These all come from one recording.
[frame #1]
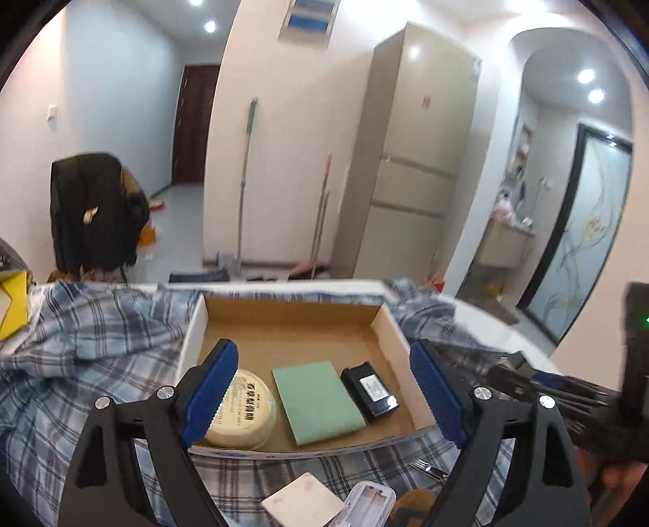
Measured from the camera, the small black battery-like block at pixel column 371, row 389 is 9.5 inches away.
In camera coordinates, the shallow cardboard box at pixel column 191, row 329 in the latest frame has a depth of 9.0 inches.
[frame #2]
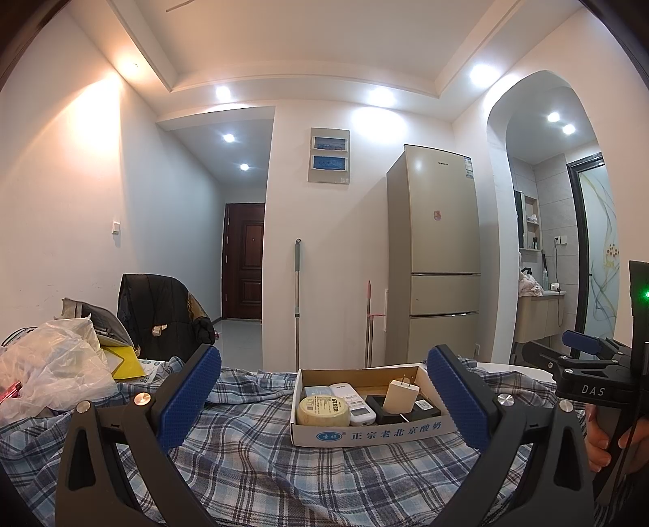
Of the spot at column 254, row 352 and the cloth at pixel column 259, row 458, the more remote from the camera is the spot at column 254, row 352.
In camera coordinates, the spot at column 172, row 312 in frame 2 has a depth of 51.1 inches.
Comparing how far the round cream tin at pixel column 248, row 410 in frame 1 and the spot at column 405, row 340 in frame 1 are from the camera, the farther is the spot at column 405, row 340 in frame 1.
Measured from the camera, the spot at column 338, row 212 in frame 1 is 67.8 inches away.
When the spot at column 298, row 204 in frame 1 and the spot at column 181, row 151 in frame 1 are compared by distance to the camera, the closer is the spot at column 298, row 204 in frame 1.
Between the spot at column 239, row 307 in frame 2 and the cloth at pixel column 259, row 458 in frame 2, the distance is 175.2 inches.
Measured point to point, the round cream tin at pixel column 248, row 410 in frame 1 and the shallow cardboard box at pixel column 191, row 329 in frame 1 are 4.4 inches apart.
